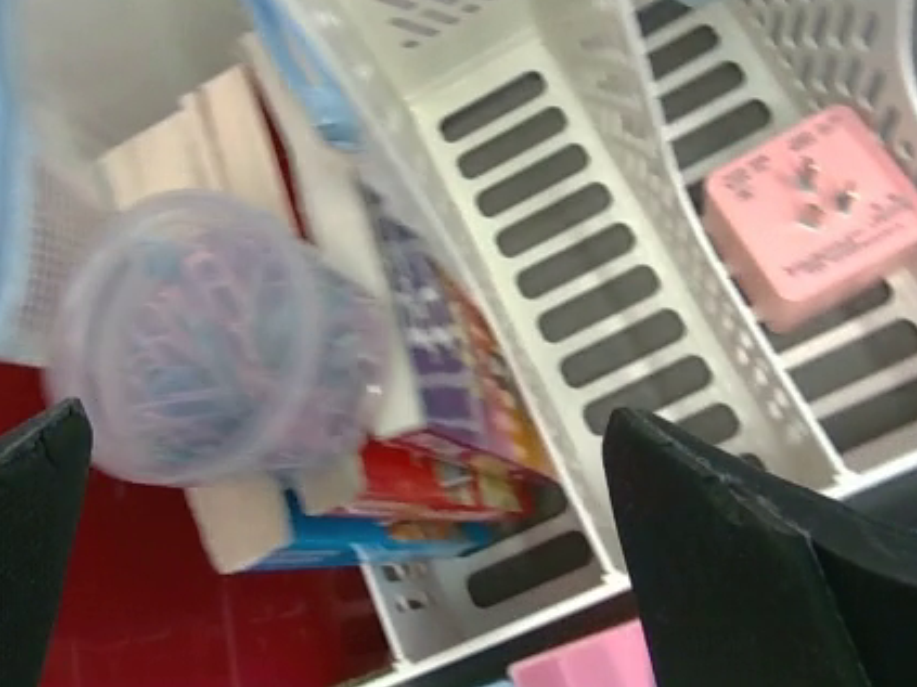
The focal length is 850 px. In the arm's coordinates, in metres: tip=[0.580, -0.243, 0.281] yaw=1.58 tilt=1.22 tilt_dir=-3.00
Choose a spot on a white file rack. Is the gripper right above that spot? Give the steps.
White file rack: pixel (549, 161)
Where the gripper would land: (558, 531)
Error right in the image ≈ 0.010 m
Error up in the image ≈ 0.177 m
Image right, in the arm's axes = (cos(yaw), sin(yaw)) = (cos(1.58), sin(1.58)) = (-0.009, 1.000)
Image up, in the arm's axes = (-sin(yaw), cos(yaw)) = (-1.000, -0.009)
Move = error right × image right + error up × image up = 0.010 × (-0.009, 1.000) + 0.177 × (-1.000, -0.009) = (-0.177, 0.008) m
Goal = tip + move = (0.580, -0.243) + (-0.177, 0.008) = (0.403, -0.235) m
Distance to move = √((-0.177)² + 0.008²) = 0.177 m
Lined up (within 0.02 m)? 0.177 ≥ 0.02, so no
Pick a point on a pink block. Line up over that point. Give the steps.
Pink block: pixel (818, 211)
Where the gripper would land: (558, 531)
Error right in the image ≈ 0.112 m
Error up in the image ≈ 0.106 m
Image right, in the arm's axes = (cos(yaw), sin(yaw)) = (cos(1.58), sin(1.58)) = (-0.009, 1.000)
Image up, in the arm's axes = (-sin(yaw), cos(yaw)) = (-1.000, -0.009)
Move = error right × image right + error up × image up = 0.112 × (-0.009, 1.000) + 0.106 × (-1.000, -0.009) = (-0.107, 0.111) m
Goal = tip + move = (0.580, -0.243) + (-0.107, 0.111) = (0.473, -0.132) m
Distance to move = √((-0.107)² + 0.111²) = 0.154 m
Already lined up (within 0.02 m)? 0.154 ≥ 0.02, so no
